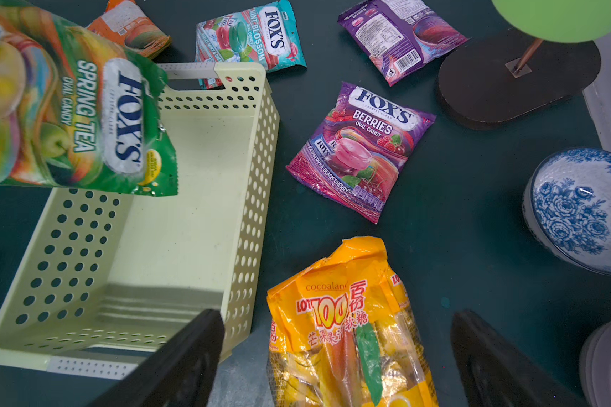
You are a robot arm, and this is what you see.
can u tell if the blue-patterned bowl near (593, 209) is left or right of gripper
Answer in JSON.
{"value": "right"}
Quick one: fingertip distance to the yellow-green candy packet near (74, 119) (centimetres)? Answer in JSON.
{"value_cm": 23.4}
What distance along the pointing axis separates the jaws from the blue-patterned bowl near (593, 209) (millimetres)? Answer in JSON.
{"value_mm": 167}
